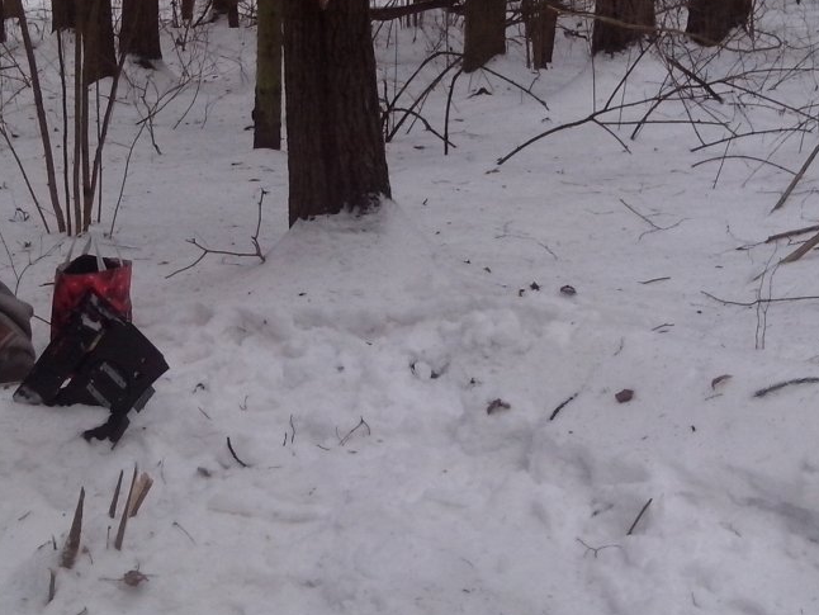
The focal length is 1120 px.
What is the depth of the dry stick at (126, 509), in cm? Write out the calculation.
Edge pixels: (140, 470), (117, 550)
True size ≈ 25.2 cm
Size in the image = √((140 − 117)² + (550 − 470)²) = 83 px
Distance from the camera = focal length × true size / size in the image = 1120 × 25.2 / 83 = 340.0 cm
